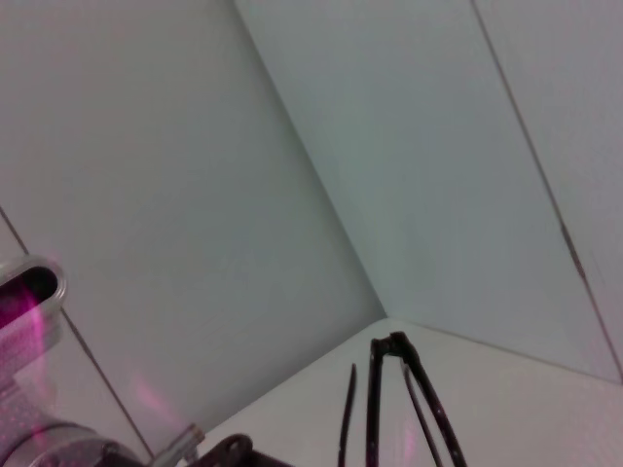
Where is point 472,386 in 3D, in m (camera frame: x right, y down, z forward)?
(0.155, 0.152, 0.593)

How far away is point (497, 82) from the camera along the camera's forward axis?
0.438 metres

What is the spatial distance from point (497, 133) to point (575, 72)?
0.272 feet

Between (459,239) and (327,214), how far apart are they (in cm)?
23.7

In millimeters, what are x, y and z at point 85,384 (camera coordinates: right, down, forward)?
(-270, 174, 691)

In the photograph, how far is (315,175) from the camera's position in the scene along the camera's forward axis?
0.764 meters

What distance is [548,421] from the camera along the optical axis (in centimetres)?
50.6

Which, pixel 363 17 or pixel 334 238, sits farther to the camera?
pixel 334 238

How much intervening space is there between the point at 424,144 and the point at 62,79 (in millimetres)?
401

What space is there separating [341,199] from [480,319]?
23.2 cm

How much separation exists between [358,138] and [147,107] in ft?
0.818

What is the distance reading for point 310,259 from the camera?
0.771m

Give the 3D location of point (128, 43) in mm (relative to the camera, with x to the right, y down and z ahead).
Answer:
(-213, -216, 668)

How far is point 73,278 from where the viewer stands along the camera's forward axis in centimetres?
67.3

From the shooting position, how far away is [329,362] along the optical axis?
783 mm

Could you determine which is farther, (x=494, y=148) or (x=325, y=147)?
(x=325, y=147)

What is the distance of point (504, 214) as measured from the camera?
50.3 cm

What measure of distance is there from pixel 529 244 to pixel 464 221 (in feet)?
0.227

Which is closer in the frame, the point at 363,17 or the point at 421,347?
the point at 363,17

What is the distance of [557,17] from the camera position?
0.377 metres

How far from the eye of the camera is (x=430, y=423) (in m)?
0.575
